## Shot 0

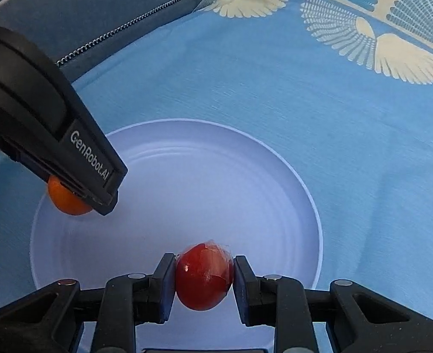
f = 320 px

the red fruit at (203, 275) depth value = 4.8 in
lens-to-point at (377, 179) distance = 10.8 in
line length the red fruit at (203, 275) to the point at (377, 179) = 8.7 in
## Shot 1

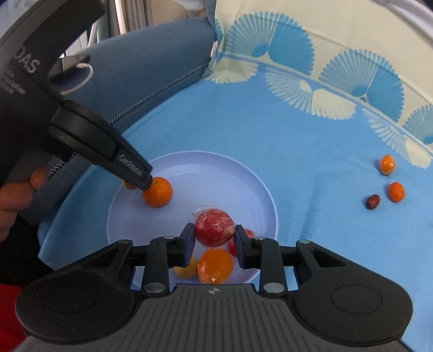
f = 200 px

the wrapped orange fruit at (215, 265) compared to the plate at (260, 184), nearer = the wrapped orange fruit
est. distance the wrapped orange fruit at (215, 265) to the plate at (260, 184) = 4.6 in
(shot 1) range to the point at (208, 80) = 19.5 in
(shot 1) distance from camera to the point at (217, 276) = 6.9 in
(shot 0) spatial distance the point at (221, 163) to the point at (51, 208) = 5.4 in
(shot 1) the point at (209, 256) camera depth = 7.4 in
